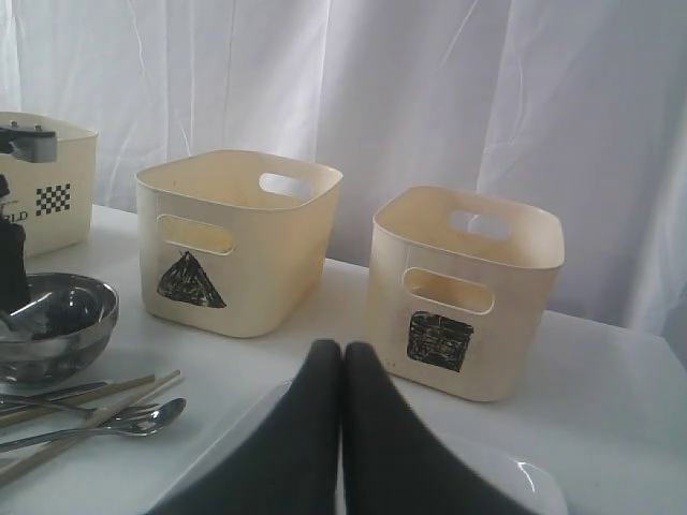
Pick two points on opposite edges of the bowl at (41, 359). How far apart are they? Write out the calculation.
Real size ≈ 10.1 cm
Edges: (35, 386), (81, 275)
Apparent size = sqrt((81 - 35)^2 + (386 - 275)^2) = 120 px
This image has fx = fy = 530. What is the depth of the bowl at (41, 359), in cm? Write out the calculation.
Distance from the camera = focal length * real size / apparent size = 530 * 10.1 / 120 = 44.6 cm
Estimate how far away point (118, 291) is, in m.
0.630
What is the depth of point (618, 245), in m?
0.749
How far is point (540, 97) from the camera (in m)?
0.702
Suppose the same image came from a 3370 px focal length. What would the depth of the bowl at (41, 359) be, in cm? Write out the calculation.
Distance from the camera = focal length * real size / apparent size = 3370 * 10.1 / 120 = 283.6 cm
